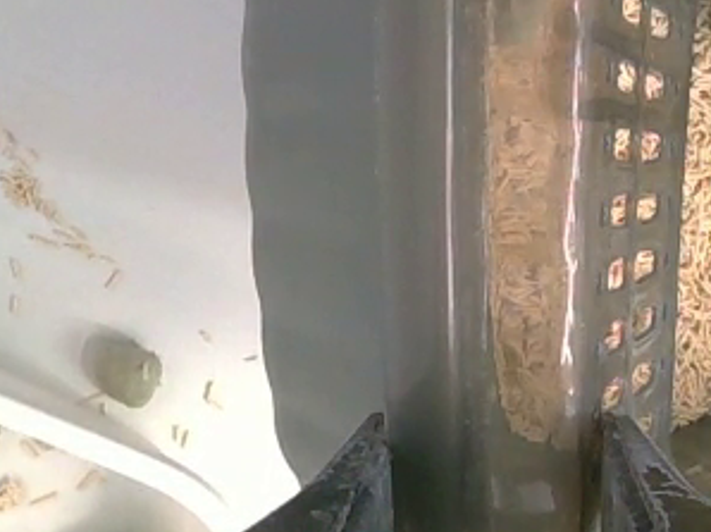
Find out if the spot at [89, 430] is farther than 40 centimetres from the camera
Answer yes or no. no
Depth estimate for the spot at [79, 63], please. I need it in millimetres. 339 millimetres
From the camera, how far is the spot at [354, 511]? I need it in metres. 0.102 metres
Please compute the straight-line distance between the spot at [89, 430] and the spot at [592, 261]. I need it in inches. 7.8 inches
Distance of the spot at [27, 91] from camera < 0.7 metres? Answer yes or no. yes
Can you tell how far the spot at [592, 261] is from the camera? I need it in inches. 5.2 inches
